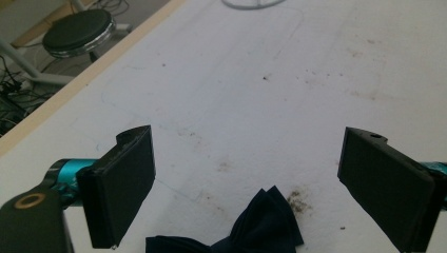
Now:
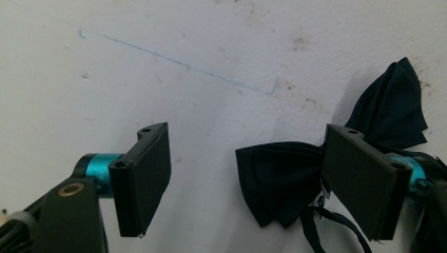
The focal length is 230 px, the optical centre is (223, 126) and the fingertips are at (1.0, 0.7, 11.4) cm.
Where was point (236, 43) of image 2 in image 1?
[183, 162]
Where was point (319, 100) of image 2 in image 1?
[226, 210]
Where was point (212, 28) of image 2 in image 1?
[171, 151]
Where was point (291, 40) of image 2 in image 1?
[218, 164]
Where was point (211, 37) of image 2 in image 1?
[169, 157]
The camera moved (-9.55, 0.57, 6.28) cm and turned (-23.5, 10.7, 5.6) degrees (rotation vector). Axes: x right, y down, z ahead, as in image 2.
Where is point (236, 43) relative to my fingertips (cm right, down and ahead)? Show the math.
In image 1: (183, 162)
Lens distortion: small
Corrected for the turn = (183, 162) rotated by (23.5, -10.7, -5.6) degrees = (134, 72)
Parallax in x = 134 - 236 = -102 px
Pixels from centre = 134 - 223 = -89 px
Depth = (focal length * move right - pixels from centre * move ahead) / parallax = (230 * (-9.55) - (-89) * 6.28) / (-102) = (-2196.5 - (-558.92)) / (-102) = -1637.58 / (-102) = 16.1 cm
Right of the camera = (x - centre x) * depth / focal length = (236 - 223) * 16.1 / 230 = 0.9 cm
Down from the camera = (y - centre y) * depth / focal length = (43 - 126) * 16.1 / 230 = -5.8 cm
From the fingertips = (right, down, depth) - fingertips = (0.9, -5.8, 16.1) - (1.0, 0.7, 11.4) = (-0.1, -6.5, 4.7) cm
Is that point where the fingertips would close? no
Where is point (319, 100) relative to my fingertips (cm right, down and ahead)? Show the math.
In image 1: (226, 210)
Lens distortion: small
Corrected for the turn = (226, 210) rotated by (23.5, -10.7, -5.6) degrees = (187, 114)
Parallax in x = 187 - 319 = -132 px
Pixels from centre = 187 - 223 = -36 px
Depth = (focal length * move right - pixels from centre * move ahead) / parallax = (230 * (-9.55) - (-36) * 6.28) / (-132) = (-2196.5 - (-226.08)) / (-132) = -1970.42 / (-132) = 14.9 cm
Right of the camera = (x - centre x) * depth / focal length = (319 - 223) * 14.9 / 230 = 6.2 cm
Down from the camera = (y - centre y) * depth / focal length = (100 - 126) * 14.9 / 230 = -1.7 cm
From the fingertips = (right, down, depth) - fingertips = (6.2, -1.7, 14.9) - (1.0, 0.7, 11.4) = (5.2, -2.4, 3.5) cm
Is that point where the fingertips would close? no
